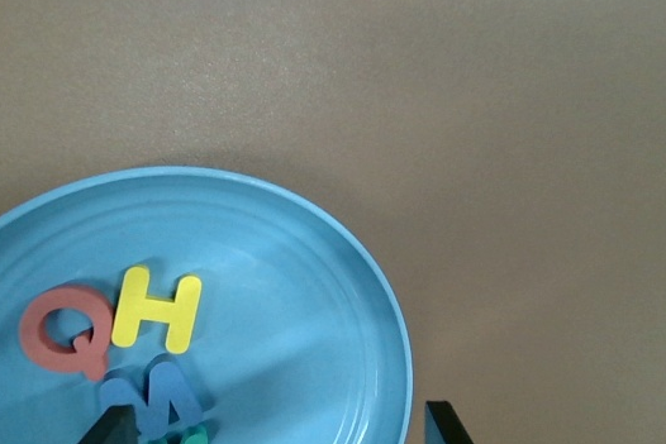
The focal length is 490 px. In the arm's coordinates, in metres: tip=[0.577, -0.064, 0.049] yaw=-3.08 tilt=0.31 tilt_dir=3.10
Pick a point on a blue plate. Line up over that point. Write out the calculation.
Blue plate: at (295, 364)
Going straight down, the gripper lands at: (252, 354)
Offset right in the image ≈ 0.019 m
Offset up in the image ≈ -0.007 m
Image right, in the arm's axes = (cos(yaw), sin(yaw)) = (cos(-3.08), sin(-3.08)) = (-0.998, -0.062)
Image up, in the arm's axes = (-sin(yaw), cos(yaw)) = (0.062, -0.998)
Move = offset right * image right + offset up * image up = 0.019 * (-0.998, -0.062) + (-0.007) * (0.062, -0.998) = (-0.019, 0.006) m
Target = tip + move = (0.577, -0.064) + (-0.019, 0.006) = (0.558, -0.058) m
Length of the move = sqrt((-0.019)^2 + 0.006^2) = 0.01992 m
Lined up before moving (within 0.02 m)? 0.01992 < 0.02, so yes
